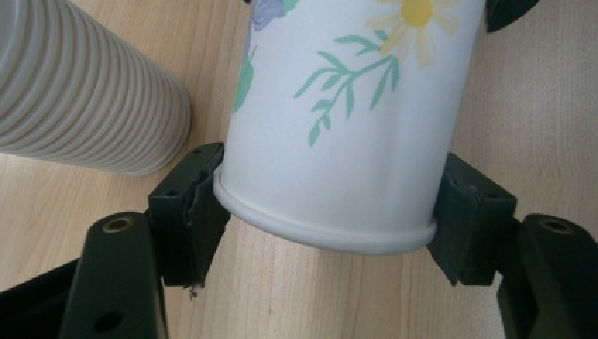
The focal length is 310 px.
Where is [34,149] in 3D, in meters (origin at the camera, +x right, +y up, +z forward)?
(-0.111, 0.009, 0.128)

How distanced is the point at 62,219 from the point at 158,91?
0.397 feet

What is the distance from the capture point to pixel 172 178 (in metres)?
0.078

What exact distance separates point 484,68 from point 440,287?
4.41 inches

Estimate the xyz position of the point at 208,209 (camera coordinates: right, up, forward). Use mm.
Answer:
(-24, -11, 82)

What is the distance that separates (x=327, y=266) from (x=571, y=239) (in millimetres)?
113

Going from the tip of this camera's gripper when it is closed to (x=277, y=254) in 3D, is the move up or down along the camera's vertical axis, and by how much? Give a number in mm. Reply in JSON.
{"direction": "down", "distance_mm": 39}

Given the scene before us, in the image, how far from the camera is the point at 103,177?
0.668 ft

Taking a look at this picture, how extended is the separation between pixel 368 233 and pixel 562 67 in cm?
15.4

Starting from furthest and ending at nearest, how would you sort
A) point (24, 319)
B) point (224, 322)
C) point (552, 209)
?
point (224, 322) > point (552, 209) > point (24, 319)

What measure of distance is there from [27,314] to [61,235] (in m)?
0.184

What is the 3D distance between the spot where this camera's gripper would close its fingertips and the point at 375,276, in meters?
0.067

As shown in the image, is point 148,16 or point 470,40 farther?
point 148,16

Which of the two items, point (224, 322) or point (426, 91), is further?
point (224, 322)

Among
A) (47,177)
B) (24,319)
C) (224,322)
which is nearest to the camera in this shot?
(24,319)

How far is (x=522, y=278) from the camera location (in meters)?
0.063

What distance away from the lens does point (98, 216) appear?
19.9cm

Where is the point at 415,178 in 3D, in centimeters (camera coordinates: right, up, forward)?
(2.5, -0.2, 6.7)

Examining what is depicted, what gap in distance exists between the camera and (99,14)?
0.227 m

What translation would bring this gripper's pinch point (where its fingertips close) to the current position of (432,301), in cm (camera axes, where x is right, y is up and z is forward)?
(5.4, -5.6, 3.2)

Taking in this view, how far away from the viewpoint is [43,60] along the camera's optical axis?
10.9cm

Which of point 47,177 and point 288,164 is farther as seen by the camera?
point 47,177

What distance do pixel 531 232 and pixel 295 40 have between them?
0.202 ft

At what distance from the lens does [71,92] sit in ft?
0.395

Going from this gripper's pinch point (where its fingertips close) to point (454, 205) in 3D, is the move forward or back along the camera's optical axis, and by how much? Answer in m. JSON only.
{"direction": "back", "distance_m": 0.038}

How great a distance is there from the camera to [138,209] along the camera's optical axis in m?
0.193

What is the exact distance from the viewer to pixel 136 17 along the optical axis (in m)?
0.218
